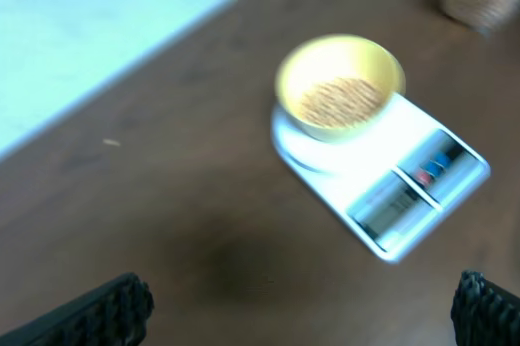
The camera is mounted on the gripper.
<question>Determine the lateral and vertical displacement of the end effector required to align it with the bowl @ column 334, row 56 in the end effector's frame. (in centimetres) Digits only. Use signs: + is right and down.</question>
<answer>(3.3, -3.8)</answer>
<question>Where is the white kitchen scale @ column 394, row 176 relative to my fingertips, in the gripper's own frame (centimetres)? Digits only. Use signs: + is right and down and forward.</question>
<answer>(9.1, 7.0, 22.8)</answer>
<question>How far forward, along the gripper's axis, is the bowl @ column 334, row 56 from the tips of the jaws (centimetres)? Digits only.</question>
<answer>30.7</answer>
